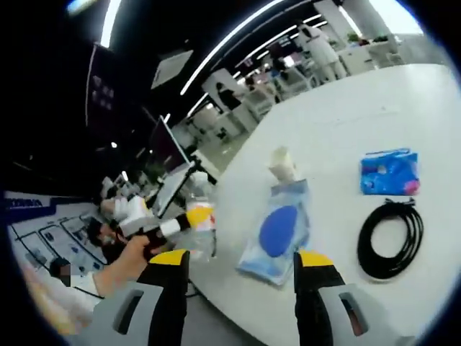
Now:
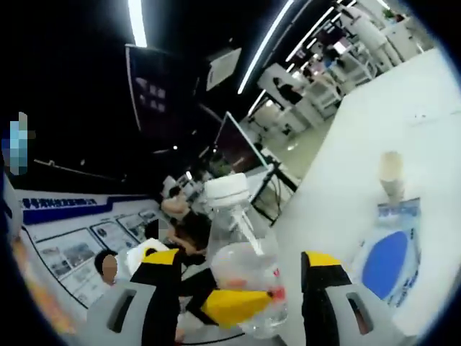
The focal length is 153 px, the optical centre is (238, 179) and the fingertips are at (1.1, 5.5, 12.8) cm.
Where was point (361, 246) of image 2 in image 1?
[259, 219]
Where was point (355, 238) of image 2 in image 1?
[256, 213]
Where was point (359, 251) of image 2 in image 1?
[257, 223]
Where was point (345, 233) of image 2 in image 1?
[248, 211]
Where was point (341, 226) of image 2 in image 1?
[245, 207]
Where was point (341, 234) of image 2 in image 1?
[244, 212]
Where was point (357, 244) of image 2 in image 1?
[257, 218]
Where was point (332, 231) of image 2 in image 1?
[238, 211]
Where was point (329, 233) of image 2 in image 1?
[236, 213]
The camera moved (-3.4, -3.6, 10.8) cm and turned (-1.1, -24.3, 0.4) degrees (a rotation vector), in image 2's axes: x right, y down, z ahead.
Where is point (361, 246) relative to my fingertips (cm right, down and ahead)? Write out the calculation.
In image 1: (259, 219)
Lens distortion: too large to triangulate
Depth ≈ 19.1 cm
Right of the camera ≈ 22.6 cm
Down from the camera ≈ 12.3 cm
From the fingertips = (right, down, depth) - fingertips = (22.6, 12.3, 19.1) - (1.1, 5.5, 12.8) = (21.5, 6.8, 6.3) cm
Would closing now pinch that exact spot? no
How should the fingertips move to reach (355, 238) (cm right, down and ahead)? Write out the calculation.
In image 1: (256, 213)
Lens distortion: too large to triangulate
Depth ≈ 21.5 cm
Right of the camera ≈ 22.8 cm
Down from the camera ≈ 11.5 cm
From the fingertips = (right, down, depth) - fingertips = (22.8, 11.5, 21.5) - (1.1, 5.5, 12.8) = (21.7, 6.0, 8.7) cm
Would closing now pinch that exact spot? no
